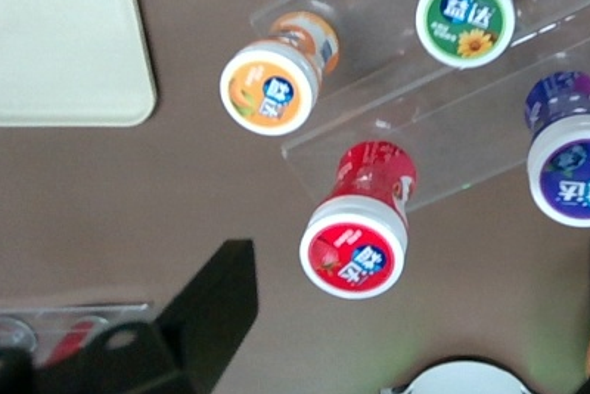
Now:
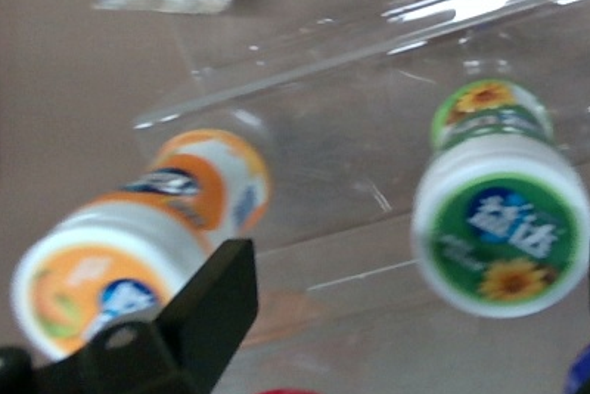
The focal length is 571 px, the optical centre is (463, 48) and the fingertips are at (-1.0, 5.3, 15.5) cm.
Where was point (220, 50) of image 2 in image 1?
out of view
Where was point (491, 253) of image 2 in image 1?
[459, 29]
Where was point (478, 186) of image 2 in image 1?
out of view
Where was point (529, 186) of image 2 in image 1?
out of view
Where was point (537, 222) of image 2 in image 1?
[479, 7]
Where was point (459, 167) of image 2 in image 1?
out of view
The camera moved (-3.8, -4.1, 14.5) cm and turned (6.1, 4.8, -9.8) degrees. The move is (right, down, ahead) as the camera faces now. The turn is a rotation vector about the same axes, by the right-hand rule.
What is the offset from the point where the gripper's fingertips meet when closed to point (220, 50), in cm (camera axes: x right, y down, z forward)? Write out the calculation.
Match in image 1: out of view, so can't triangulate
Depth ≈ 32.9 cm
Right of the camera = (x − centre x) × depth ÷ focal length = (220 − 463) × 32.9 ÷ 571 = -14.0 cm
Down from the camera = (y − centre y) × depth ÷ focal length = (50 − 48) × 32.9 ÷ 571 = 0.1 cm
Offset = (right, down, depth) − fingertips = (-14.0, 0.1, 32.9) − (-1.0, 5.3, 15.5) = (-13.0, -5.2, 17.4) cm
Would closing now pinch that exact spot? no
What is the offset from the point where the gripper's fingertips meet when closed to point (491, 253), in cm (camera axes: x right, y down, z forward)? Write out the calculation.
Match in image 1: (459, 29)
Lens distortion: small
Without the rotation = (459, 29) rotated by (-6.1, -4.8, 9.8) degrees = (409, 85)
Shift in y = 85 − 253 = -168 px
Pixels from centre = 85 − 48 = 37 px
Depth = (focal length × move down − pixels from centre × move ahead) ÷ shift = (571 × (-4.1) − 37 × 14.5) ÷ (-168) = (-2341.1 − 536.5) ÷ (-168) = -2877.6 ÷ (-168) = 17.1 cm
Right of the camera = (x − centre x) × depth ÷ focal length = (491 − 463) × 17.1 ÷ 571 = 0.8 cm
Down from the camera = (y − centre y) × depth ÷ focal length = (253 − 48) × 17.1 ÷ 571 = 6.1 cm
Offset = (right, down, depth) − fingertips = (0.8, 6.1, 17.1) − (-1.0, 5.3, 15.5) = (1.8, 0.8, 1.6) cm
Would closing now pinch that exact spot? maybe
